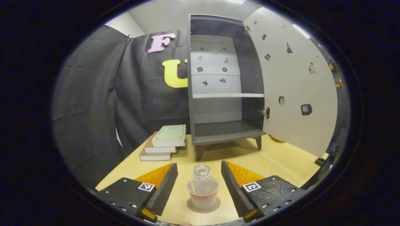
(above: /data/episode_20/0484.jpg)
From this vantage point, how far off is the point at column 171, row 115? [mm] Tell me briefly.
About 788 millimetres from the camera.
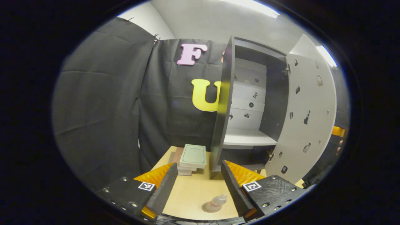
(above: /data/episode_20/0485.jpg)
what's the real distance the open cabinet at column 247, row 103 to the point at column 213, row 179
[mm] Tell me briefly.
Best guess: 651 millimetres.
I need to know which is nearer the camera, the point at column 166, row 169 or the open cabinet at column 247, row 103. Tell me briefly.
The point at column 166, row 169, it seems.
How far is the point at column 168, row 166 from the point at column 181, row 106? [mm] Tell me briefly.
Close to 761 millimetres.
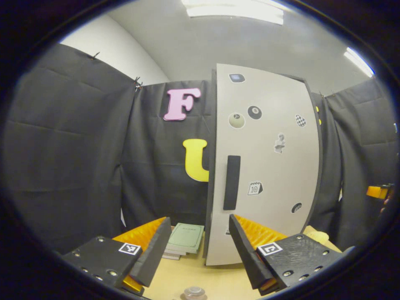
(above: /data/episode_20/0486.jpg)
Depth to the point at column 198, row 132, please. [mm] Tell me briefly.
Roughly 926 millimetres.
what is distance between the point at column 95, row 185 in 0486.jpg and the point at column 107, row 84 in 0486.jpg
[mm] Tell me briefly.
About 900 millimetres, straight-line.
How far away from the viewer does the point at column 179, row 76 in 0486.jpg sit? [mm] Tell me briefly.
2547 millimetres, roughly.
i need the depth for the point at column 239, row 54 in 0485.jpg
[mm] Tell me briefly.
Approximately 530 millimetres.
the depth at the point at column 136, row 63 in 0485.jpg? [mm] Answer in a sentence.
It's 683 millimetres away.
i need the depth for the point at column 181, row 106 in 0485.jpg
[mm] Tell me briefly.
860 millimetres, roughly.
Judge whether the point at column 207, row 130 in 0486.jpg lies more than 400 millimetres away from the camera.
yep
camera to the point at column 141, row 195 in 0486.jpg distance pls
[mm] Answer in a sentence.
The point at column 141, row 195 in 0486.jpg sits about 869 millimetres away.
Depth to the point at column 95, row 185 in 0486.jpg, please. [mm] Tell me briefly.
654 millimetres or so.
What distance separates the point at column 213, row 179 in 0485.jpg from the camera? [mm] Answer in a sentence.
Its depth is about 518 millimetres.
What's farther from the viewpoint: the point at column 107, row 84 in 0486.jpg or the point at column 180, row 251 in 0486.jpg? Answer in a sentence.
The point at column 107, row 84 in 0486.jpg is deeper.
